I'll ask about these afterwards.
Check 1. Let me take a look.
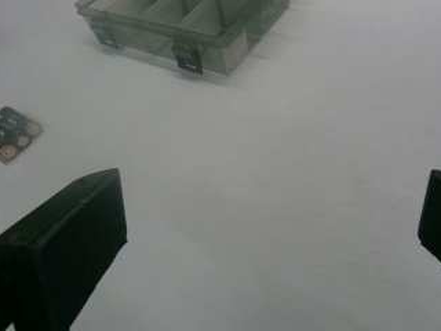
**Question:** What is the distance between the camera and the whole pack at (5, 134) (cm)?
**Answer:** About 27.7 cm

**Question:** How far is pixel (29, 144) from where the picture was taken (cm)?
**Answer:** About 28.4 cm

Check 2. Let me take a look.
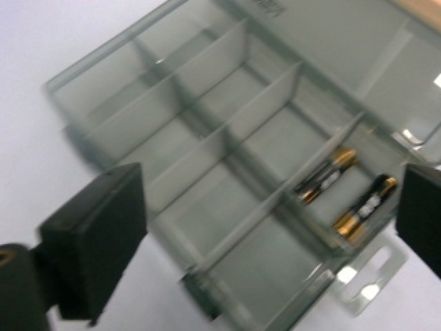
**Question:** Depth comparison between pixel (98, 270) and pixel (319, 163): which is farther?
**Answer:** Pixel (319, 163)

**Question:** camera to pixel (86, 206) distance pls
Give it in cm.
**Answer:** About 7.0 cm

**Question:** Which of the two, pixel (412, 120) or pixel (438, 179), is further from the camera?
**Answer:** Pixel (412, 120)

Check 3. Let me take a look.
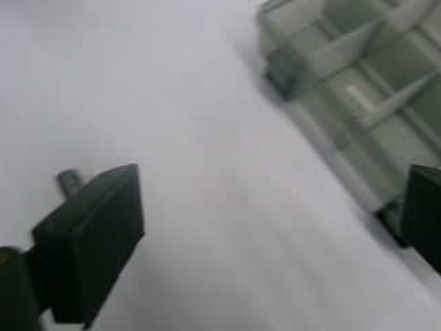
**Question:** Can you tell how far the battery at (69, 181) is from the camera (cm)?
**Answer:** About 18.8 cm

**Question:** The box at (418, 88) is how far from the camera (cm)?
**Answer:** About 17.4 cm

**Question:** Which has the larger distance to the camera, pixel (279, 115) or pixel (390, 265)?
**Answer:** Pixel (279, 115)

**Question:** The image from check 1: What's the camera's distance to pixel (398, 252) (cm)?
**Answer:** About 16.5 cm

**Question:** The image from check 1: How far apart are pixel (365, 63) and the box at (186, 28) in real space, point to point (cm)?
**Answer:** About 16.2 cm

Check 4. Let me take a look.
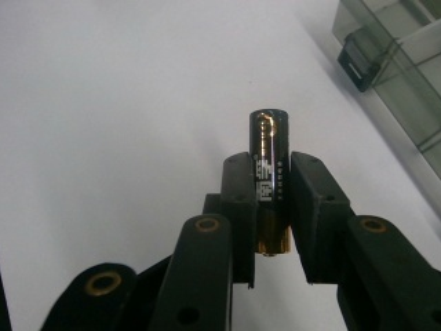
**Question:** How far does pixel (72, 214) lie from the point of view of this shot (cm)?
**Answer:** About 18.5 cm

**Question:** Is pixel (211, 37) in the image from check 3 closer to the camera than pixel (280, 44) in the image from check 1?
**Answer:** Yes

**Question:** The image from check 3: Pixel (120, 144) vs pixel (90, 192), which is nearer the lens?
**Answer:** Pixel (90, 192)

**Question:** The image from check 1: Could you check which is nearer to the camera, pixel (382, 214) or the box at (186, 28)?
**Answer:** Pixel (382, 214)

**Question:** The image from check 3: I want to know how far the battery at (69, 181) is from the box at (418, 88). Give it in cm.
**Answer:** About 22.0 cm

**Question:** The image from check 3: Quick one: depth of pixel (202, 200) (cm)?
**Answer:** About 19.3 cm

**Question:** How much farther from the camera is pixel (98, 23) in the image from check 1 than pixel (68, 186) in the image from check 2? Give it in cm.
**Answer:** 10.9 cm

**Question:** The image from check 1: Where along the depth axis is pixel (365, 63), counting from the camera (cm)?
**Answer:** About 25.2 cm

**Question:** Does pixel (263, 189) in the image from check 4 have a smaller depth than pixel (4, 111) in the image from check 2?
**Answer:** Yes

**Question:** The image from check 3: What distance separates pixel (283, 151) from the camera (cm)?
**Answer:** About 20.0 cm

